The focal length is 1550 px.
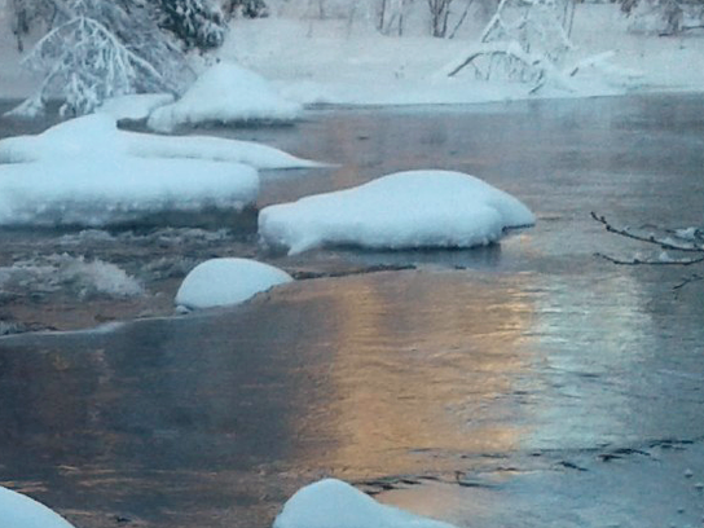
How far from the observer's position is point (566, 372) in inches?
380

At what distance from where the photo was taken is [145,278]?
12.7m

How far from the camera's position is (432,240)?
45.6 feet

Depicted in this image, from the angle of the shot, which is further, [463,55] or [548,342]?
[463,55]

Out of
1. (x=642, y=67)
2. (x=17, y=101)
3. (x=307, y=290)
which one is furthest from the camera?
(x=642, y=67)

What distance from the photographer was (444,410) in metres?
8.75

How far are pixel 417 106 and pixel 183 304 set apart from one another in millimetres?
18518

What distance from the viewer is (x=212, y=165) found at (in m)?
16.1

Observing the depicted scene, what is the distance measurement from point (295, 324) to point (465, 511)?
156 inches

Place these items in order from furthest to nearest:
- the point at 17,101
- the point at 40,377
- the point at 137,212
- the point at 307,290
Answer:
the point at 17,101 > the point at 137,212 > the point at 307,290 > the point at 40,377

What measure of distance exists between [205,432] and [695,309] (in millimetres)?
4633

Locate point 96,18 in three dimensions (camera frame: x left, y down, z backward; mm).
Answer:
(4410, -4232, -26629)

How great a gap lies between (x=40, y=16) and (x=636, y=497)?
23.5 metres

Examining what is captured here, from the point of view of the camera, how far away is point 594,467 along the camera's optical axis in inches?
304

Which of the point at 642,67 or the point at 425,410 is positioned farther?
the point at 642,67

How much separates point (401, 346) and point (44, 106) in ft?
57.3

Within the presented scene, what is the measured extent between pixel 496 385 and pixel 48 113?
59.9 ft

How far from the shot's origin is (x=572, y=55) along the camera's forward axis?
118 ft

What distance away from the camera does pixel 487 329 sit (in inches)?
425

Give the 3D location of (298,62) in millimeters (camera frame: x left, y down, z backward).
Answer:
(1244, -4656, -35858)

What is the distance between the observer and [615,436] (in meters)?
8.27

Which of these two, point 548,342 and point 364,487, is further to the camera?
point 548,342

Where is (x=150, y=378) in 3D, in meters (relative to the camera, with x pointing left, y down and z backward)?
(1.24, 0.70, -9.48)
